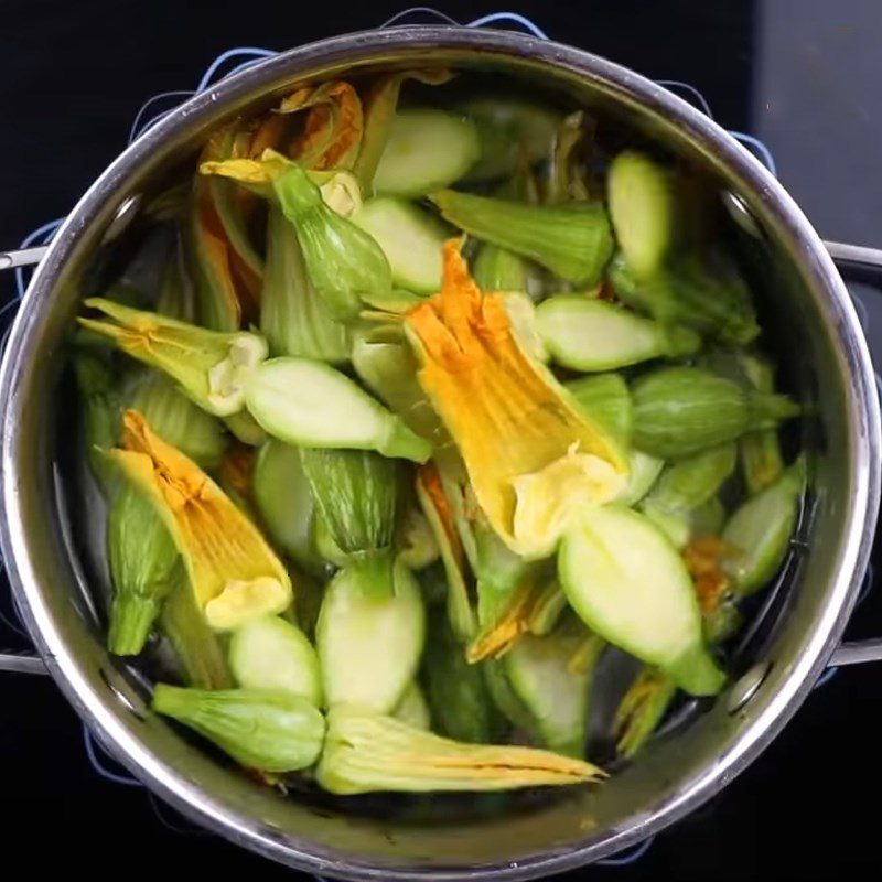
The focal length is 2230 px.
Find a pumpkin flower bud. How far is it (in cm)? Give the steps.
Pixel: (508, 416)
Opposite edges: (444, 248), (566, 522)
Size in pixels = √((566 − 444)² + (522 − 248)²) = 300 px
Actual size ≈ 7.2 cm
Depth = focal length × actual size ÷ size in pixels = 2230 × 7.2 ÷ 300 = 53.5 cm
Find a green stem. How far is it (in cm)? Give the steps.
Pixel: (131, 623)
Opposite edges: (118, 654), (141, 597)
Size in pixels = √((141 − 118)² + (654 − 597)²) = 61 px
Actual size ≈ 1.6 cm
Depth = focal length × actual size ÷ size in pixels = 2230 × 1.6 ÷ 61 = 58.5 cm
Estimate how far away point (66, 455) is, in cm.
58.6
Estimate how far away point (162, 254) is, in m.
0.581
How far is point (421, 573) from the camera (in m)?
0.575
